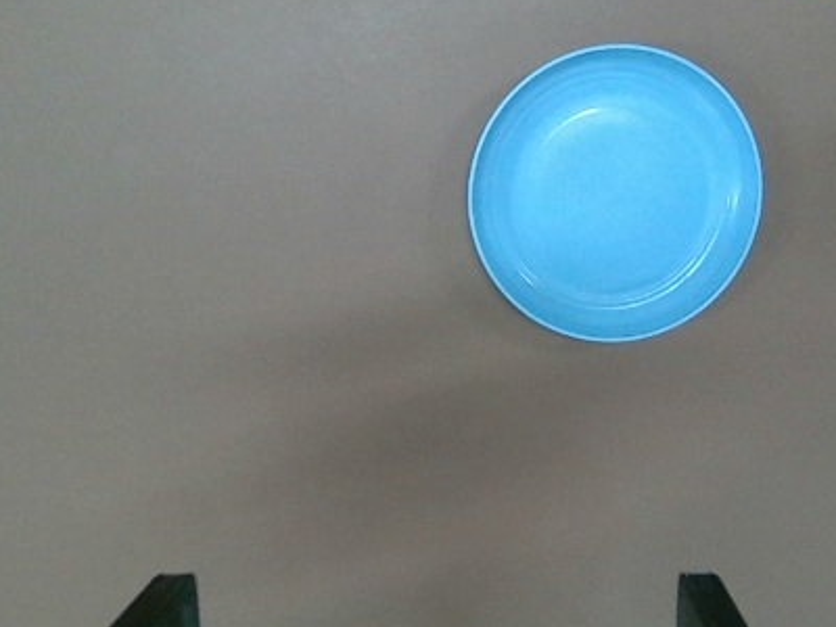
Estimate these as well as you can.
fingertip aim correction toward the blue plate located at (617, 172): Right by 10 cm; up by 10 cm.
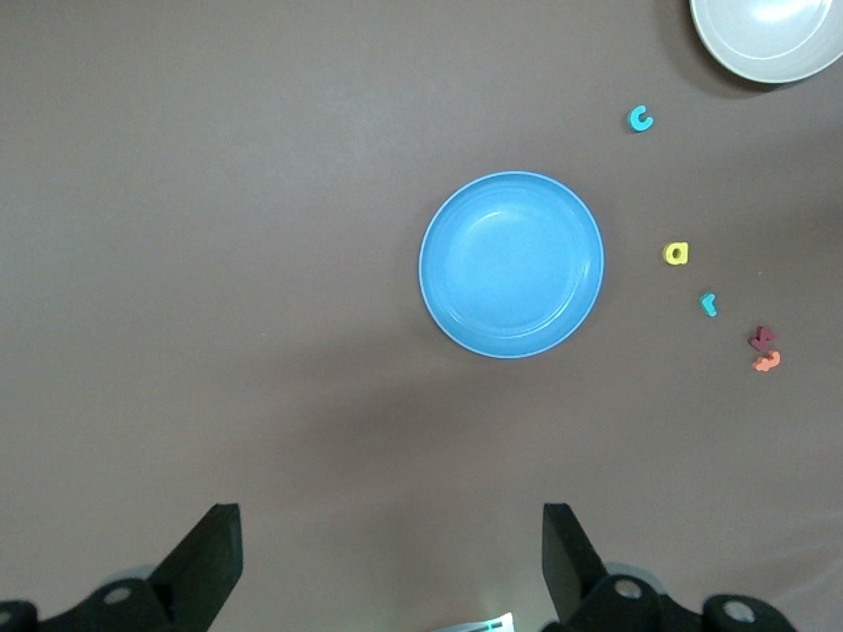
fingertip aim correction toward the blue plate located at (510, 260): Right by 10 cm; up by 9 cm.
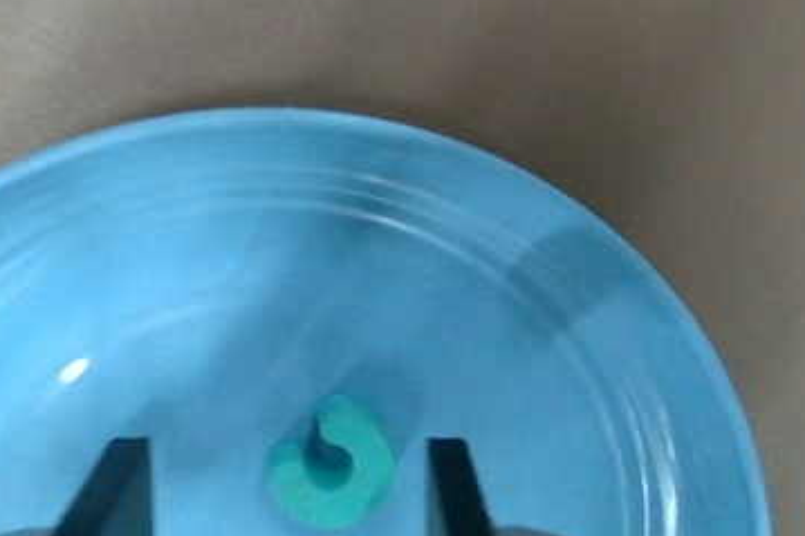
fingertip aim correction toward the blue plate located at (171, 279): Left by 2 cm; up by 4 cm.
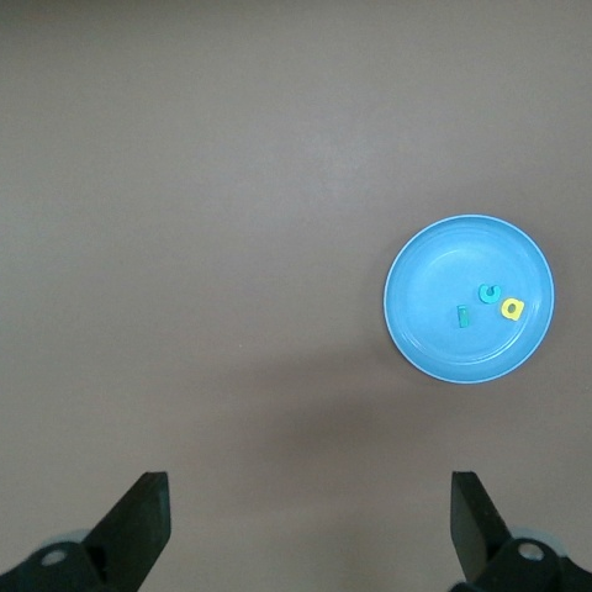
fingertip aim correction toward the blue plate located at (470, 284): Right by 16 cm; up by 5 cm.
